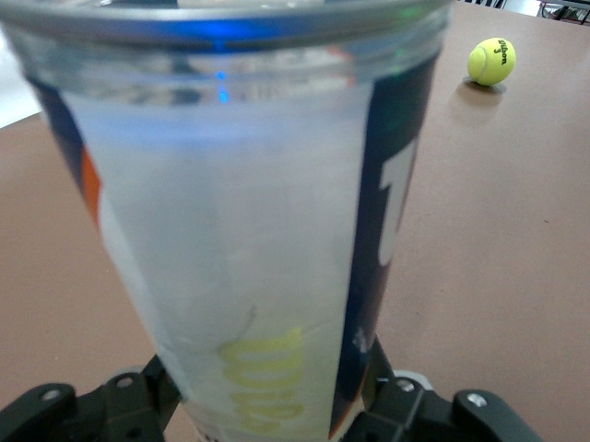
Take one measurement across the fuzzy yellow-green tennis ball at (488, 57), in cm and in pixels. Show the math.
True span ~ 6.5 cm
Opposite edges: (477, 46), (506, 75)
Span in the image = sqrt((506 - 477)**2 + (75 - 46)**2) = 41 px
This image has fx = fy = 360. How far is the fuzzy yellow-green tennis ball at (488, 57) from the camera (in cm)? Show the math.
Distance = focal length * true span / span in the image = 360 * 6.5 / 41 = 57.1 cm
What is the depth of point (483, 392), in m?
0.105
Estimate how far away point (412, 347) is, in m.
0.246
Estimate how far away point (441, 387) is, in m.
0.228
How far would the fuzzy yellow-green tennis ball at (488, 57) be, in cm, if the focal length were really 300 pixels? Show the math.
Distance = focal length * true span / span in the image = 300 * 6.5 / 41 = 47.6 cm
